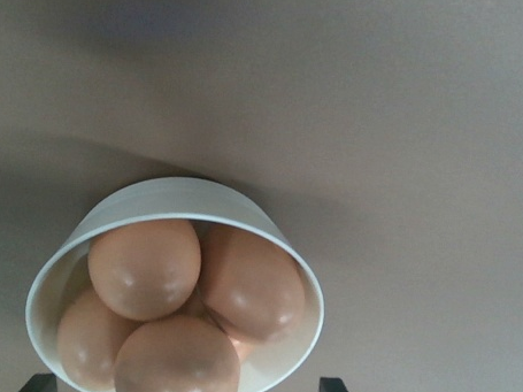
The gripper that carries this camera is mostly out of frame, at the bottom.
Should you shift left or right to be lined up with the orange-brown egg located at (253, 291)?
right
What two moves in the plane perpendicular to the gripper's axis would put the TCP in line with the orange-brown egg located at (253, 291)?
right: 2.3cm and up: 3.5cm
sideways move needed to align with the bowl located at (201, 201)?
right: 0.4cm
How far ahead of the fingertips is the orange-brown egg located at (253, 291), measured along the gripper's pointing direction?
approx. 0.8cm
